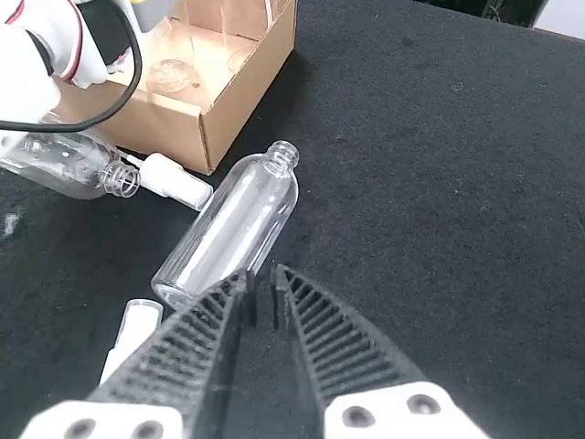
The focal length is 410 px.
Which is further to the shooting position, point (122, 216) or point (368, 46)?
point (368, 46)

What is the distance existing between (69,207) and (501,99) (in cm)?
36.2

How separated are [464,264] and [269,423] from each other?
158mm

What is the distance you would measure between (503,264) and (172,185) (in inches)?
8.94

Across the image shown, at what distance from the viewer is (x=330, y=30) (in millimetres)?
414

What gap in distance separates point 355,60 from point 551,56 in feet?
0.636

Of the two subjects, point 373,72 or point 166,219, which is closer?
point 166,219

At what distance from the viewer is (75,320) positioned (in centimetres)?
25.0

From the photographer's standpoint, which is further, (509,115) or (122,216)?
(509,115)

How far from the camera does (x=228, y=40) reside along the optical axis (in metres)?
0.408

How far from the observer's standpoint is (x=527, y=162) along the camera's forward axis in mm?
326

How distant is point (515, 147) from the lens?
334 mm

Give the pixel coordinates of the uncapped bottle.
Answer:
[229, 230]

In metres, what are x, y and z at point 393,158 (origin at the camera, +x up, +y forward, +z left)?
(0.043, 0.324, -0.084)

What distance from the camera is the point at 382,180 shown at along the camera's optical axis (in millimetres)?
312

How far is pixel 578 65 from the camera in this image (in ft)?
1.298

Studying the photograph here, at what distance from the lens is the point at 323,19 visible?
424 millimetres

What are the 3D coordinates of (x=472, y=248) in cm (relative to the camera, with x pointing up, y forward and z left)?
(-2.3, 28.2, -12.6)
